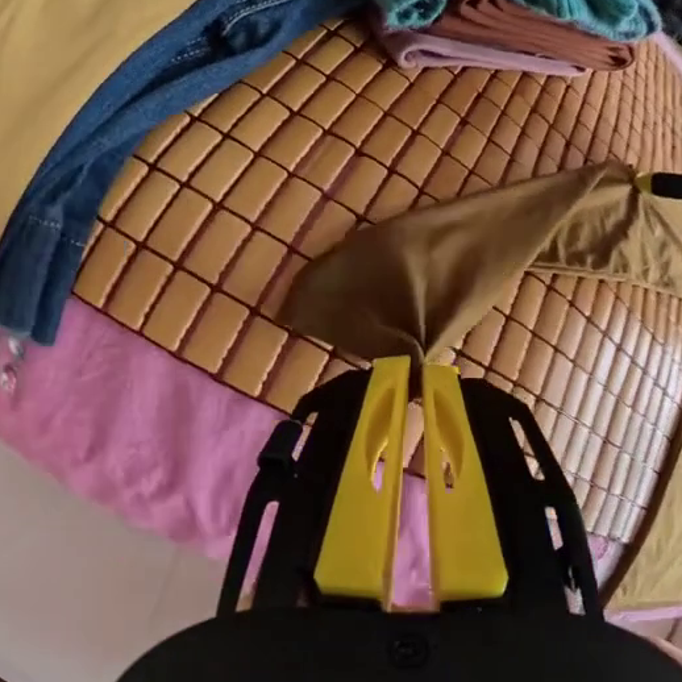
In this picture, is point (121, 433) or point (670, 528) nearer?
point (121, 433)

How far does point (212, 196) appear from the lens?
0.677ft

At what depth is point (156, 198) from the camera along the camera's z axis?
197mm

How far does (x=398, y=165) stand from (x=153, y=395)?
20.9cm

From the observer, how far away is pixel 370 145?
23.2cm

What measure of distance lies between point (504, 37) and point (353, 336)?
0.271 metres

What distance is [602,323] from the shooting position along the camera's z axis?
0.869 ft

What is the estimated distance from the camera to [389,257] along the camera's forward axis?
209 millimetres

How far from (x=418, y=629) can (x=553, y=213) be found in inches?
11.46

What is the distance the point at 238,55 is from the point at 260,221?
0.096 metres

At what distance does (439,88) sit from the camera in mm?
250

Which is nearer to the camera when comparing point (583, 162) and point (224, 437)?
point (224, 437)

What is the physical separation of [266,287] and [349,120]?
0.425 ft

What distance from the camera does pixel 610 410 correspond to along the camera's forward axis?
0.865 ft

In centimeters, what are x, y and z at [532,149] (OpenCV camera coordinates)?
(15.8, -17.1, 26.6)

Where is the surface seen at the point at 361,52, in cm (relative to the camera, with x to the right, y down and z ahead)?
(0.4, -22.2, 23.6)

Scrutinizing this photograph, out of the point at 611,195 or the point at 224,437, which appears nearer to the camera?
the point at 224,437

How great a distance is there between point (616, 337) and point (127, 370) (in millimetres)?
376

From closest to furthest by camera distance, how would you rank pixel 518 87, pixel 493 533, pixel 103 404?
pixel 493 533
pixel 103 404
pixel 518 87

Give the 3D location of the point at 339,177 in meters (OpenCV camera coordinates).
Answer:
(-0.004, -0.105, 0.226)

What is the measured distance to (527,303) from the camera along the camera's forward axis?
24.8 centimetres

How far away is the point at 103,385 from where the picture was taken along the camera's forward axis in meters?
0.190

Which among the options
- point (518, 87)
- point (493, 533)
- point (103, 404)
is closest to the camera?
point (493, 533)
